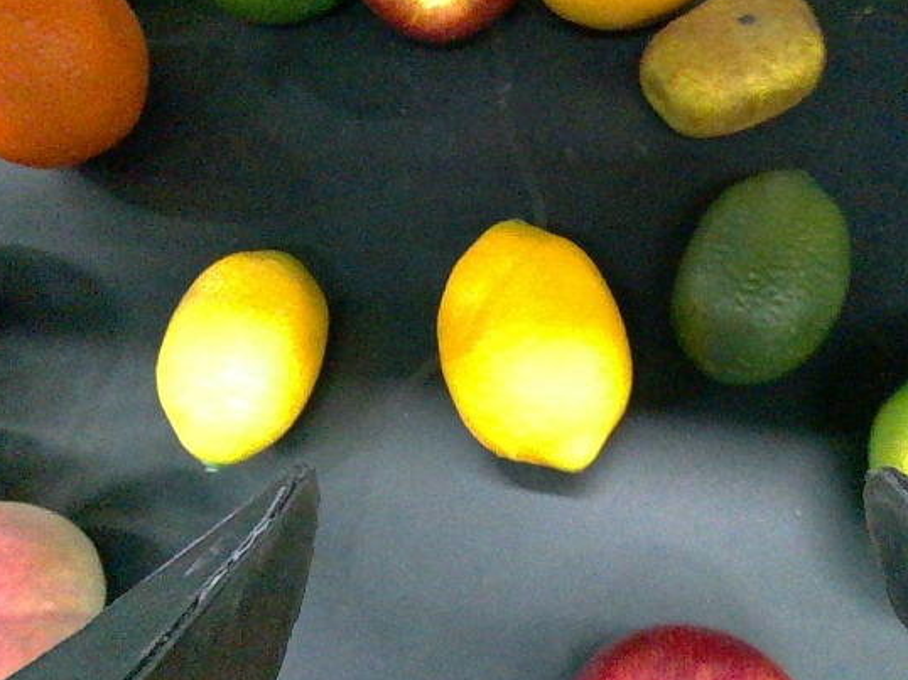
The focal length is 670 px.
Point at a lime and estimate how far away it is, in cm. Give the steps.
Pixel: (763, 274)
Edges: (711, 375), (816, 183)
Apparent span = √((816 − 711)² + (375 − 183)²) = 219 px
Real span ≈ 7.6 cm
Distance = focal length × real span ÷ apparent span = 670 × 7.6 ÷ 219 = 23.3 cm
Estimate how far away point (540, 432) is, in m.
0.205
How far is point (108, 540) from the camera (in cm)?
25.4
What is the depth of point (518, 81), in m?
0.295
